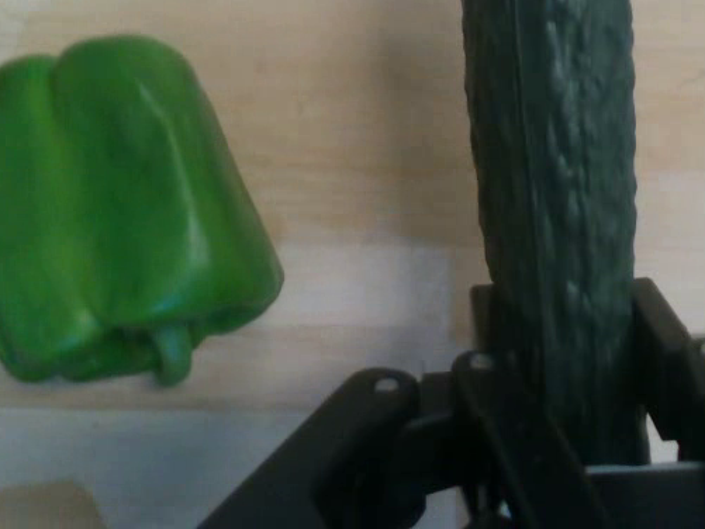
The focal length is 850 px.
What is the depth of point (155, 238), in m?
0.202
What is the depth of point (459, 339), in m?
0.251
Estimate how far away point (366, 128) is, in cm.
25.9
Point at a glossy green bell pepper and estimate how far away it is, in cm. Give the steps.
Position in the image: (109, 207)
Opposite edges: (33, 56), (169, 386)
Apparent size = √((169 - 33)² + (386 - 56)²) = 357 px
Actual size ≈ 9.2 cm
Distance from the camera = focal length · actual size / apparent size = 850 · 9.2 / 357 = 21.9 cm
